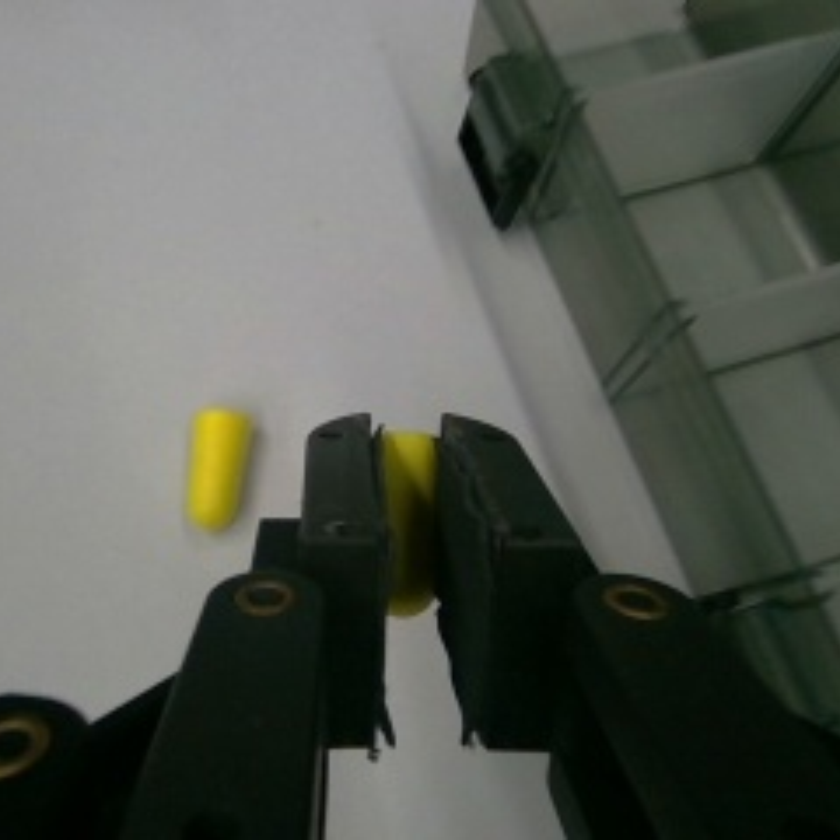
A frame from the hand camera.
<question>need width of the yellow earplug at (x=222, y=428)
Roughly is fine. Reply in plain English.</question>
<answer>roughly 0.01m</answer>
